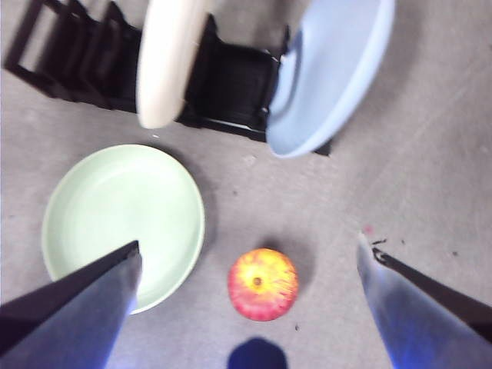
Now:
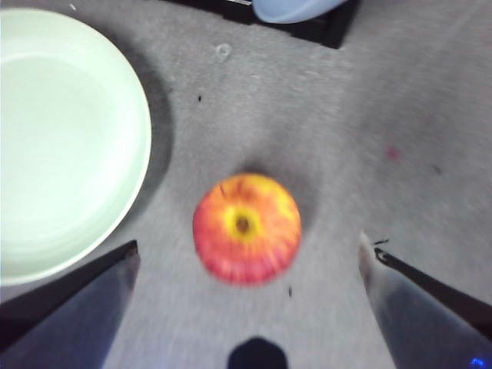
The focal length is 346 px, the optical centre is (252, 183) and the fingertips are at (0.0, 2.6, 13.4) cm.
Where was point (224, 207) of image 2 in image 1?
[245, 269]
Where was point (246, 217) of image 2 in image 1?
[259, 277]
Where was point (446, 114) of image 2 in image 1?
[408, 200]
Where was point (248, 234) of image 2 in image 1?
[260, 287]
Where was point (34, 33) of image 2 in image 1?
[131, 157]
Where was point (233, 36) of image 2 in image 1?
[256, 150]
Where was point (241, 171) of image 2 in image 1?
[261, 242]
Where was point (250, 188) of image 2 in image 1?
[262, 258]
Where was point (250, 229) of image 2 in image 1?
[261, 284]
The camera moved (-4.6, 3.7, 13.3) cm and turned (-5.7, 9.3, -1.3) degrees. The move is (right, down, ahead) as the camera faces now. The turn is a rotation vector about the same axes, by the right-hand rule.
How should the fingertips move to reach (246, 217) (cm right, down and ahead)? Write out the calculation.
In image 1: (259, 277)
Lens distortion: small
Corrected for the turn = (259, 277) rotated by (5.7, -9.3, 1.3) degrees = (201, 241)
Disparity in x = 201 - 246 = -45 px
Pixels from centre = 201 - 252 = -51 px
Depth = (focal length · move right - pixels from centre · move ahead) / disparity = (346 · (-4.6) - (-51) · 13.3) / (-45) = (-1591.6 - (-678.3)) / (-45) = -913.3 / (-45) = 20.3 cm
Right of the camera = (x - centre x) · depth / focal length = (246 - 252) · 20.3 / 346 = -0.4 cm
Down from the camera = (y - centre y) · depth / focal length = (217 - 183) · 20.3 / 346 = 2.0 cm
Offset = (right, down, depth) - fingertips = (-0.4, 2.0, 20.3) - (0.0, 2.6, 13.4) = (-0.4, -0.6, 6.9) cm
Between the fingers? no
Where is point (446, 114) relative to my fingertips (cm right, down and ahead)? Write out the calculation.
In image 1: (408, 200)
Lens distortion: small
Corrected for the turn = (408, 200) rotated by (5.7, -9.3, 1.3) degrees = (344, 168)
Disparity in x = 344 - 446 = -102 px
Pixels from centre = 344 - 252 = 92 px
Depth = (focal length · move right - pixels from centre · move ahead) / disparity = (346 · (-4.6) - 92 · 13.3) / (-102) = (-1591.6 - 1223.6) / (-102) = -2815.2 / (-102) = 27.6 cm
Right of the camera = (x - centre x) · depth / focal length = (446 - 252) · 27.6 / 346 = 15.5 cm
Down from the camera = (y - centre y) · depth / focal length = (114 - 183) · 27.6 / 346 = -5.5 cm
Offset = (right, down, depth) - fingertips = (15.5, -5.5, 27.6) - (0.0, 2.6, 13.4) = (15.5, -8.1, 14.2) cm
Between the fingers? no
